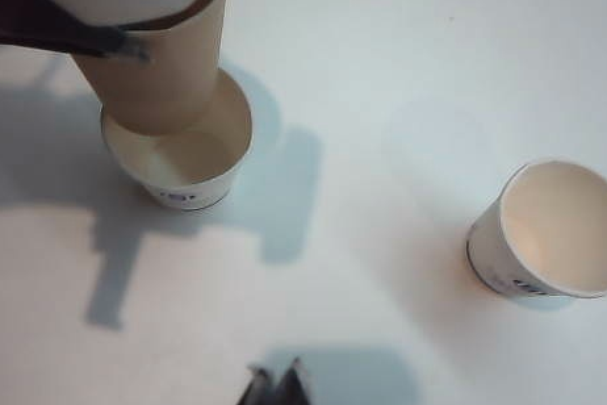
Looking at this frame, should the TCP go left to align with the cup at pixel [557, 232]?
No
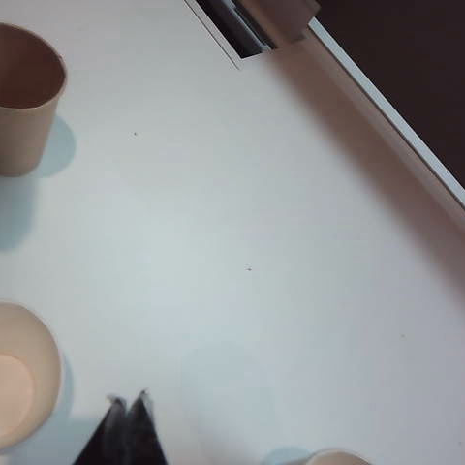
Looking at this frame, should the TCP go left to align with the cup at pixel [6, 75]?
Yes
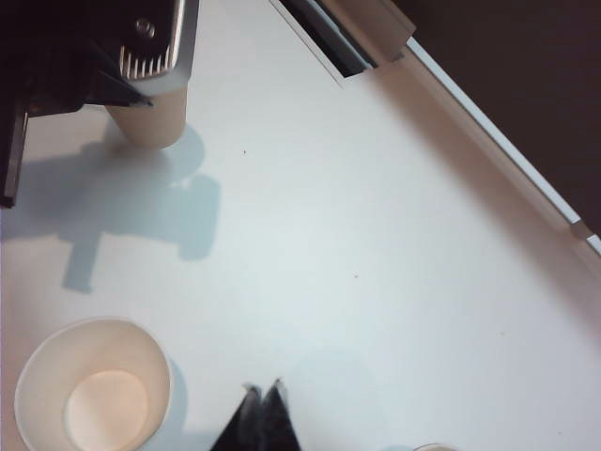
Looking at this frame, should the TCP go left to align with the white cup at pixel [92, 392]?
Yes
